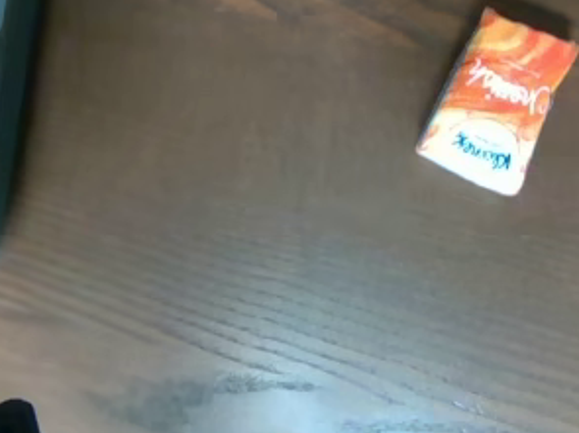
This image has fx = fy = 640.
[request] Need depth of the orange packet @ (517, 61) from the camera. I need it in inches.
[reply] 11.2
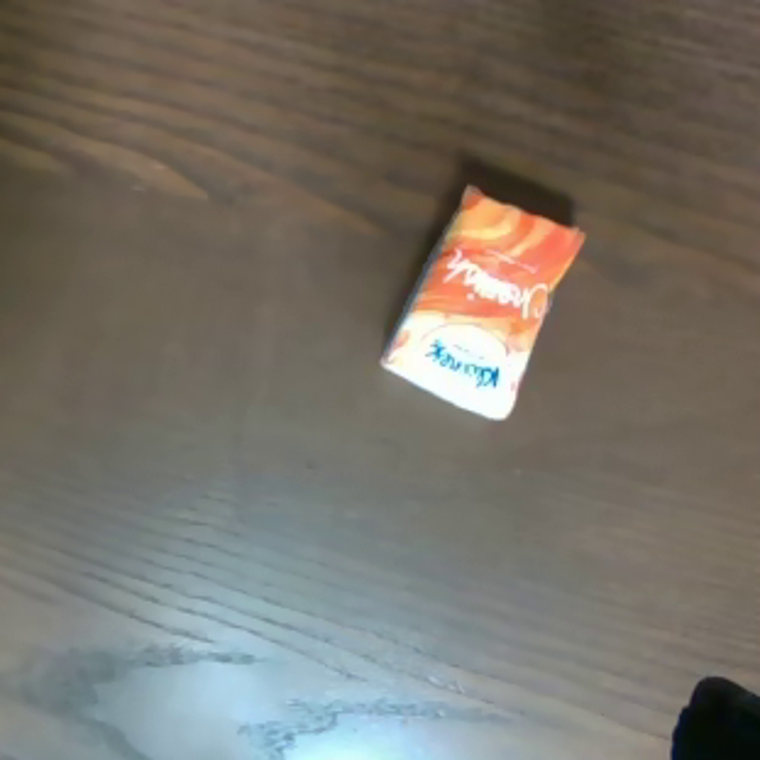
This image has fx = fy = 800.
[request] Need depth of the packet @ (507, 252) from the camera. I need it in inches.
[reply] 11.2
